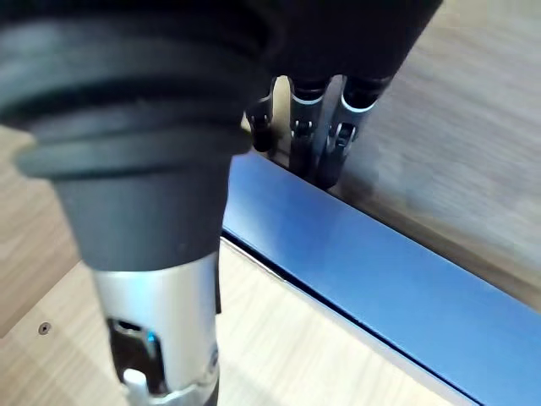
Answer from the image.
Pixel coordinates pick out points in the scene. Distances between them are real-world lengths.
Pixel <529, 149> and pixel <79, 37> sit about 0.135 m from each other.
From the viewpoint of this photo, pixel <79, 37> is 0.040 m away.
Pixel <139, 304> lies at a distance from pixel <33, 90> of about 0.045 m.
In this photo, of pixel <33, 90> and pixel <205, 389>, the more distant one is pixel <205, 389>.
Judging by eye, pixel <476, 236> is 0.127 m from the camera.
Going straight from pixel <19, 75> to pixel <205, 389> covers 0.079 m.
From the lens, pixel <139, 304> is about 0.057 m away.
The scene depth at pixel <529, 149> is 0.089 m.
